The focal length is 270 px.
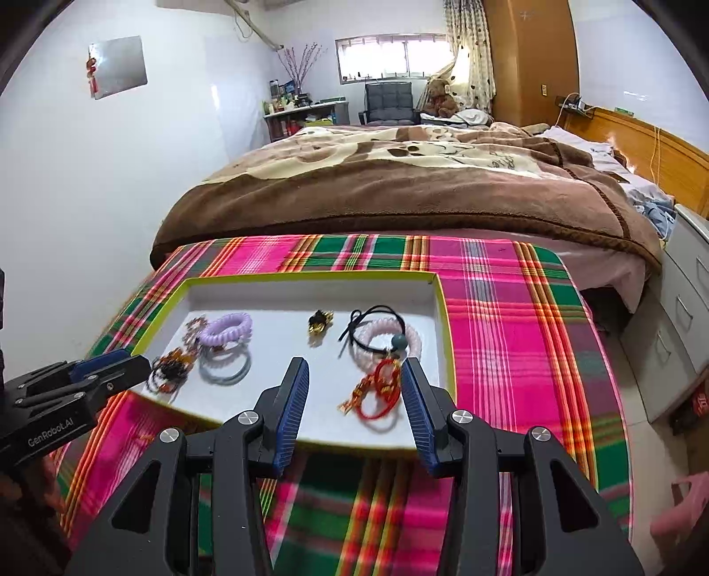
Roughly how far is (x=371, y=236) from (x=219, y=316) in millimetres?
214

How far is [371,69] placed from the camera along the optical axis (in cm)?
204.0

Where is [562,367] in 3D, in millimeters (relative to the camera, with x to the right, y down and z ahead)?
(175, 59, 173)

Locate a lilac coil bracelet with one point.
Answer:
(226, 328)

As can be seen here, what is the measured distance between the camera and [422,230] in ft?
1.94

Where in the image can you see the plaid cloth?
(523, 337)

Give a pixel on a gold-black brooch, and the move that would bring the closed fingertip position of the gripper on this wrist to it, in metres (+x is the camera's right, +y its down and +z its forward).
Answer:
(320, 326), offset (-0.028, -0.012, 0.101)

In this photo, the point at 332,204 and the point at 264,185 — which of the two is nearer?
the point at 332,204

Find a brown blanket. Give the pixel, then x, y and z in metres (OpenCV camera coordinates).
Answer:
(399,186), at (0.120, -0.282, 0.649)

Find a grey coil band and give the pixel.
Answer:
(224,366)

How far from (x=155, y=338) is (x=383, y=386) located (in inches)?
9.27

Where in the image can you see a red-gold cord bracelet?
(377, 392)

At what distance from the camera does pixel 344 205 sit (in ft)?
2.08

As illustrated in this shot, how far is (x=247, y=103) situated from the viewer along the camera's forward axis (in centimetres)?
184.9

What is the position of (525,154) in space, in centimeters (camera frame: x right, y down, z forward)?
(70.9, -58.4, 84.0)

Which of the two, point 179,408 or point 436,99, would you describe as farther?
point 436,99

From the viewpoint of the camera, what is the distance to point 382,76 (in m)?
2.08

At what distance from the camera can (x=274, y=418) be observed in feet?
0.26

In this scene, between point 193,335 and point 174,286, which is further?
point 174,286

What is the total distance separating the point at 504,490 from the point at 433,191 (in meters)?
0.64

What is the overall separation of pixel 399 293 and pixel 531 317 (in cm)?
13.2

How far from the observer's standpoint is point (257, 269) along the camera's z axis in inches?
13.06

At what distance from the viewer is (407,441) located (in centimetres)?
15.7
